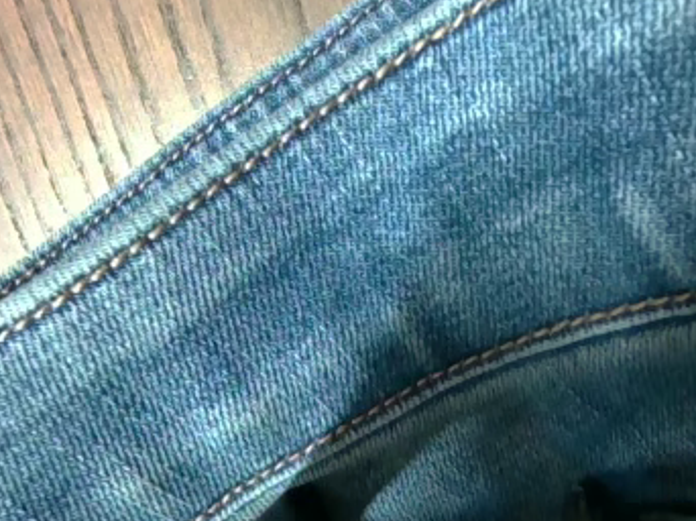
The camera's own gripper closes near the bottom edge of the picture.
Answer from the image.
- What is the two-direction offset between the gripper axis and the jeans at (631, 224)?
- 0.9 in right, 1.7 in up
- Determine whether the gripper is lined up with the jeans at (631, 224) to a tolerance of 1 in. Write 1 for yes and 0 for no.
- 0
